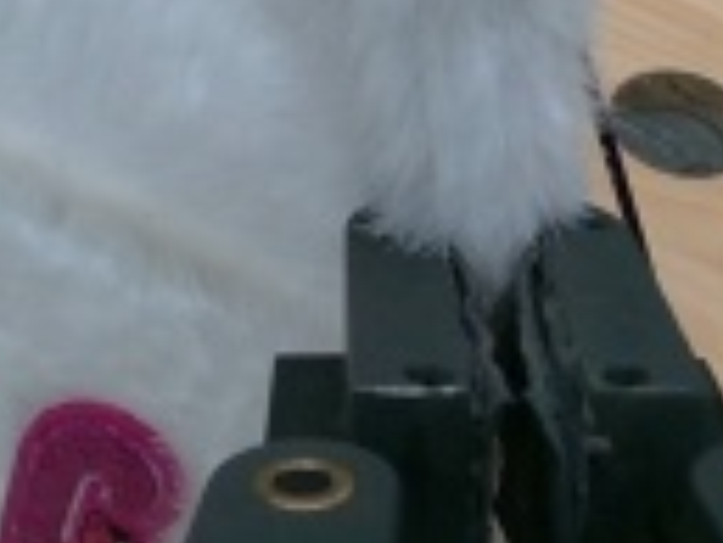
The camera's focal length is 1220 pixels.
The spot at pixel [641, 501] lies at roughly 3.0 in from the camera.
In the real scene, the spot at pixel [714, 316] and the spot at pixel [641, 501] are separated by 11.5 in, point to point.
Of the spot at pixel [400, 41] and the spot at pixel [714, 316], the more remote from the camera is the spot at pixel [714, 316].
